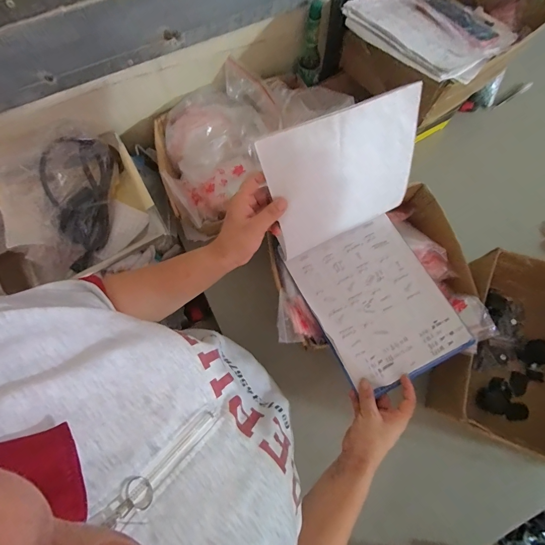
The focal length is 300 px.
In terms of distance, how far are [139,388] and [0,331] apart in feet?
0.353

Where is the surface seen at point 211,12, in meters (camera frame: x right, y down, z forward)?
(-0.103, -0.441, 0.514)

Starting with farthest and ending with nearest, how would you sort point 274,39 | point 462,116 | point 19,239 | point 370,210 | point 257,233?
point 462,116
point 274,39
point 19,239
point 370,210
point 257,233

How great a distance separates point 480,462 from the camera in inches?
22.89

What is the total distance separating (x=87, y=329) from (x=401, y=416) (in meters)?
0.430

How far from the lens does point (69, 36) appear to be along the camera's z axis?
0.460 meters

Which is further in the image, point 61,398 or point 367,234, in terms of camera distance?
point 367,234

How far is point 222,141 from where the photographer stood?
2.036ft

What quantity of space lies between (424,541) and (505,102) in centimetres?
99.8

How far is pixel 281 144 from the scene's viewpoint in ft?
1.220

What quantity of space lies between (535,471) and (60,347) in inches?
30.30

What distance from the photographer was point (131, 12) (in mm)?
464

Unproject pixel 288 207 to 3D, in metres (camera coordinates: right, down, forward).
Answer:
(0.022, -0.089, 0.418)

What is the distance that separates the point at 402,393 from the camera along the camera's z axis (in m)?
0.470

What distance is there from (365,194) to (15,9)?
538 millimetres

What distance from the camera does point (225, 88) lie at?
63.9 centimetres

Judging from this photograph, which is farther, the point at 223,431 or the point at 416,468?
the point at 416,468

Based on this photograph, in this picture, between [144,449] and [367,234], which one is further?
[367,234]

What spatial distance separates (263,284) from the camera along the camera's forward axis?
654mm

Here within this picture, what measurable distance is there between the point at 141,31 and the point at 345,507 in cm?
76.6

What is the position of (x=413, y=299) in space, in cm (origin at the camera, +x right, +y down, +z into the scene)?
(24.1, 4.7, 51.7)

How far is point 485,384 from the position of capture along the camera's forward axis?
592 mm

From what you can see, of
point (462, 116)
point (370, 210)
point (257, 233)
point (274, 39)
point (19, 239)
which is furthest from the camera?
point (462, 116)
